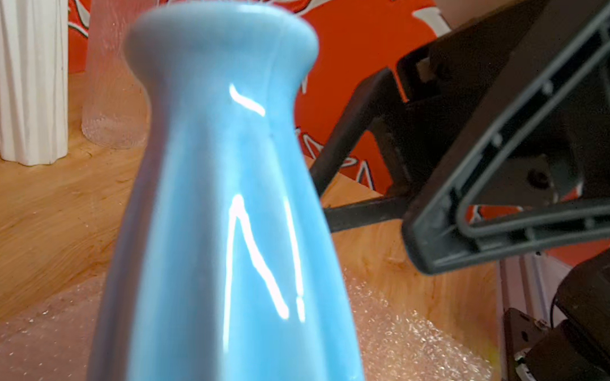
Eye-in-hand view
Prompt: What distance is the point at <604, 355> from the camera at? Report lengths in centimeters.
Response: 34.8 cm.

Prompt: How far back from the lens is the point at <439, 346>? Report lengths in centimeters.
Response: 39.6 cm.

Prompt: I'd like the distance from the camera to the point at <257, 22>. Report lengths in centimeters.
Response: 8.0 cm.

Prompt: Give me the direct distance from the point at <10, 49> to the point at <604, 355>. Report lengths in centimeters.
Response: 57.4 cm.

